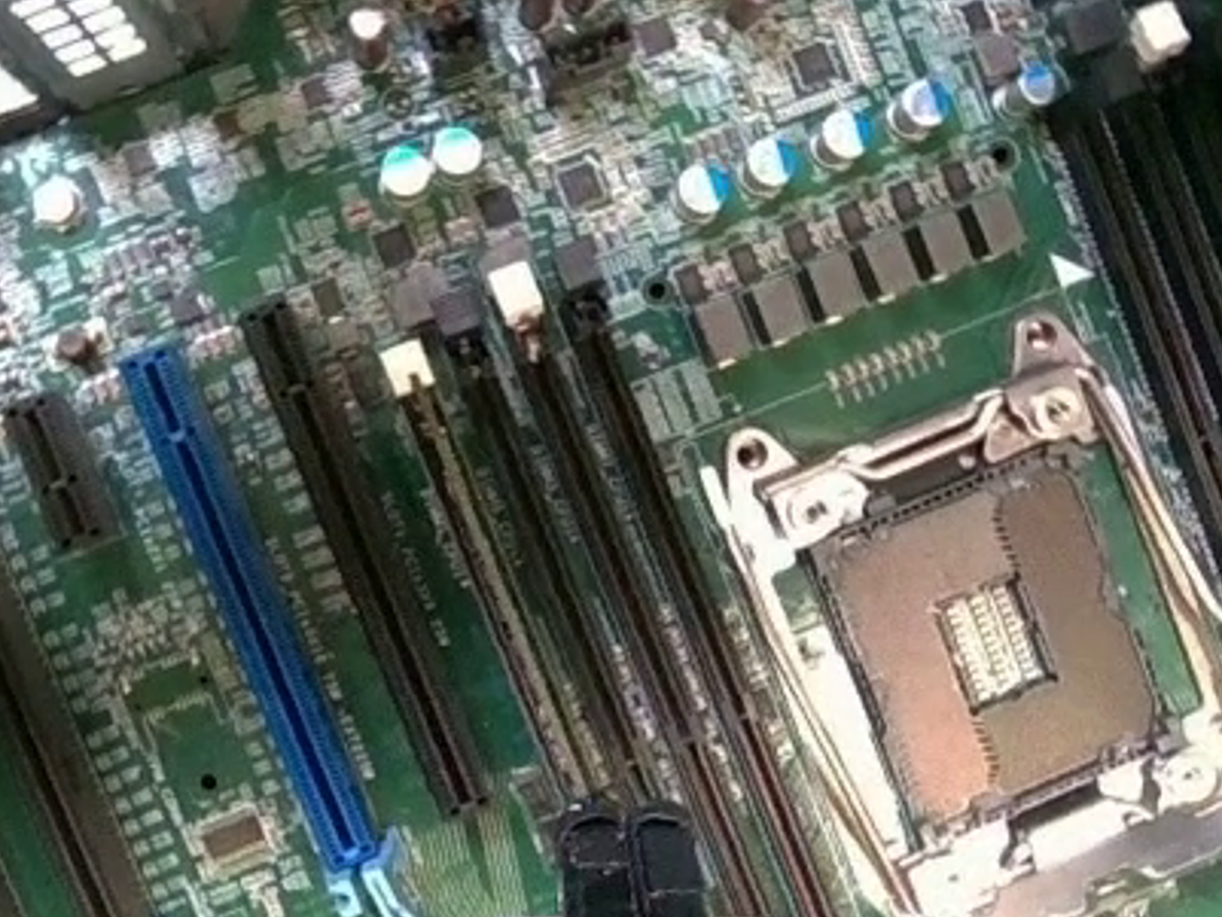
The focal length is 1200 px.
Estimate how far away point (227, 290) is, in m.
0.202
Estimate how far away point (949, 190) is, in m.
0.210
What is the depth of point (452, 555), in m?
0.205
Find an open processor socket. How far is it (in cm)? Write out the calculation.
Pixel: (988, 638)
Edges: (914, 420), (1088, 859)
Size in pixels = √((1088 - 914)² + (859 - 420)²) = 472 px
Real size ≈ 8.2 cm
Distance = focal length · real size / size in pixels = 1200 · 8.2 / 472 = 20.8 cm
